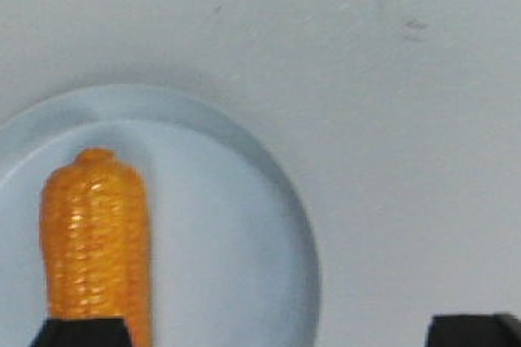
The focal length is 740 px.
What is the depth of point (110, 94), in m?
0.348
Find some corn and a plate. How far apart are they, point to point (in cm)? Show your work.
Corn: at (95, 225), depth ≈ 29.9 cm
Plate: at (234, 266), depth ≈ 33.5 cm
Gap across the image ≈ 5.9 cm
Depth gap = 33.5 - 29.9 = 3.6 cm
Distance = √(gap across the image² + depth gap²) = √(5.9² + 3.6²) = 6.9 cm
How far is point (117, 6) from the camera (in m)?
0.354
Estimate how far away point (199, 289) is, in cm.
33.5
